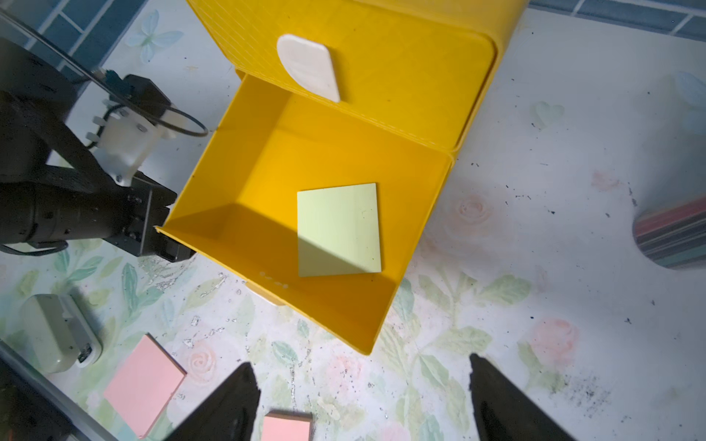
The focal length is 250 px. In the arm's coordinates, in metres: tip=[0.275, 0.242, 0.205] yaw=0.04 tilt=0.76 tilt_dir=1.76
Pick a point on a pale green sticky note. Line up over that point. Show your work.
Pale green sticky note: at (337, 213)
Where the gripper would land: (382, 330)
Offset right in the image ~ -0.036 m
Offset up in the image ~ 0.100 m
Image right, in the arm's axes = (cos(yaw), sin(yaw)) = (cos(0.04), sin(0.04)) = (0.999, 0.040)
Image up, in the arm's axes = (-sin(yaw), cos(yaw)) = (-0.040, 0.999)
Move = offset right * image right + offset up * image up = -0.036 * (0.999, 0.040) + 0.100 * (-0.040, 0.999) = (-0.040, 0.098) m
Goal = tip + move = (0.275, 0.242) + (-0.040, 0.098) = (0.235, 0.340) m
Distance to move = sqrt((-0.040)**2 + 0.098**2) = 0.106 m
Lined up to begin with (within 0.02 m)? 0.106 >= 0.02, so no
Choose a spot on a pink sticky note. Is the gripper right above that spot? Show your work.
Pink sticky note: at (141, 389)
Where the gripper would land: (382, 330)
Offset right in the image ~ -0.292 m
Offset up in the image ~ -0.068 m
Image right, in the arm's axes = (cos(yaw), sin(yaw)) = (cos(0.04), sin(0.04)) = (0.999, 0.040)
Image up, in the arm's axes = (-sin(yaw), cos(yaw)) = (-0.040, 0.999)
Move = offset right * image right + offset up * image up = -0.292 * (0.999, 0.040) + (-0.068) * (-0.040, 0.999) = (-0.289, -0.080) m
Goal = tip + move = (0.275, 0.242) + (-0.289, -0.080) = (-0.014, 0.162) m
Distance to move = sqrt((-0.289)**2 + (-0.080)**2) = 0.300 m
Lined up (within 0.02 m)? 0.300 >= 0.02, so no
